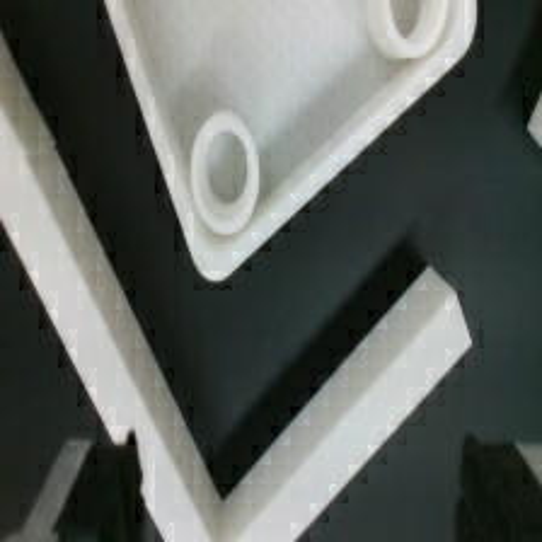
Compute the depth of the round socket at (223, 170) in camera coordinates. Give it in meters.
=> 0.210 m
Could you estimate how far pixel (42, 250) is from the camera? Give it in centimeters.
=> 18.2 cm
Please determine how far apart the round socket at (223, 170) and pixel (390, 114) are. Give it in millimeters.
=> 88 mm
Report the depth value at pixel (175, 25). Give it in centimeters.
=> 19.7 cm
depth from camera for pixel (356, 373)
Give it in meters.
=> 0.220 m
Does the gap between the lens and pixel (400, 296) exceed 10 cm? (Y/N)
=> Y
